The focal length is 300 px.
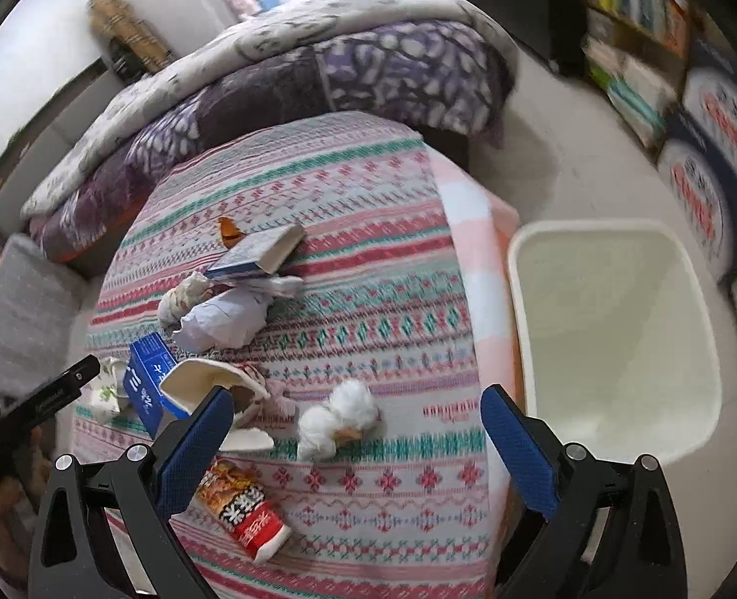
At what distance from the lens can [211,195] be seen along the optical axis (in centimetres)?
37.6

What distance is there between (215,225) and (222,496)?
1.067ft

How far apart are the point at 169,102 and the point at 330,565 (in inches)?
33.77

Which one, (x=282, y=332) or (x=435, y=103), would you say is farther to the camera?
(x=435, y=103)

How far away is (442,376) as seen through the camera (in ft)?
0.70

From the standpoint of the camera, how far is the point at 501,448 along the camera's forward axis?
0.09 metres

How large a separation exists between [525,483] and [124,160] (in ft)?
2.90

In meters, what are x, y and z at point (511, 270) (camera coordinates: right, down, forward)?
(0.118, -0.024, 0.231)

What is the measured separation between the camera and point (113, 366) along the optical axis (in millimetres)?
263

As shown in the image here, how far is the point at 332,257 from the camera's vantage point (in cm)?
28.5

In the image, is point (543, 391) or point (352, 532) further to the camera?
point (543, 391)

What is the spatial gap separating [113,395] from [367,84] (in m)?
0.58

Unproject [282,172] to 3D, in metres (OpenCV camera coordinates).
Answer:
(-0.107, -0.160, 0.346)

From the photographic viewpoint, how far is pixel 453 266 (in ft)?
0.80

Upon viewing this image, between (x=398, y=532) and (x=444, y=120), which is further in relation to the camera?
(x=444, y=120)

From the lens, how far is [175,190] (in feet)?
1.45

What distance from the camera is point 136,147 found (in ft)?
1.64

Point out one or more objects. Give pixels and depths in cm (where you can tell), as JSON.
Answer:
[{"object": "small book-like box", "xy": [260, 254], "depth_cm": 22.4}, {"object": "blue box", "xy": [149, 385], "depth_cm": 23.5}, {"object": "purple quilt", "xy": [280, 86], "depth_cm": 41.1}, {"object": "white bin", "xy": [616, 348], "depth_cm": 33.2}, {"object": "torn cream carton", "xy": [213, 382]}, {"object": "white tissue wad", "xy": [337, 422], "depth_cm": 18.8}]
